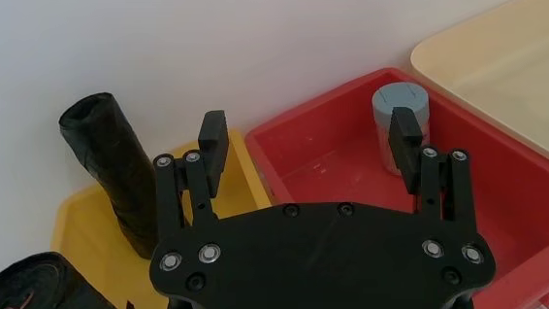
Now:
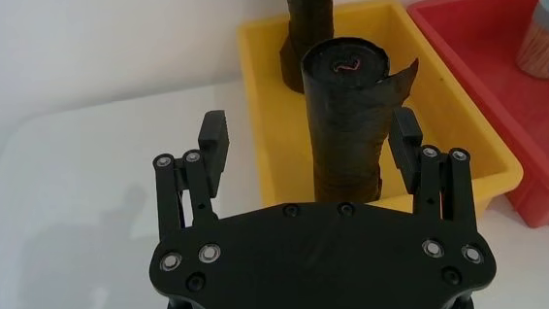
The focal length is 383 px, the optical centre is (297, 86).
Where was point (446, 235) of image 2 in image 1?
on the gripper
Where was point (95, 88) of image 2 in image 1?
out of view
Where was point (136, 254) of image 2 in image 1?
out of view
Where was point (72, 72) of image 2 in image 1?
out of view
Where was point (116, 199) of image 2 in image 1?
out of view
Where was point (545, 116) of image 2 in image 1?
hidden
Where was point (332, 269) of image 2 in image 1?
on the gripper
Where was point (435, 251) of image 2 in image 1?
on the gripper
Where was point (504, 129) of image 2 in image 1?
hidden
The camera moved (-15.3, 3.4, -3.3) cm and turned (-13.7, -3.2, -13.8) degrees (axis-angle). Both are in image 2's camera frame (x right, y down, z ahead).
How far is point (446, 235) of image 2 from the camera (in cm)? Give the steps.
Match in image 1: it moves with the camera, so can't triangulate
Depth ≈ 10.9 cm
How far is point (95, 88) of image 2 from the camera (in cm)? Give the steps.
Match in image 1: out of view, so can't triangulate
Depth ≈ 44.4 cm
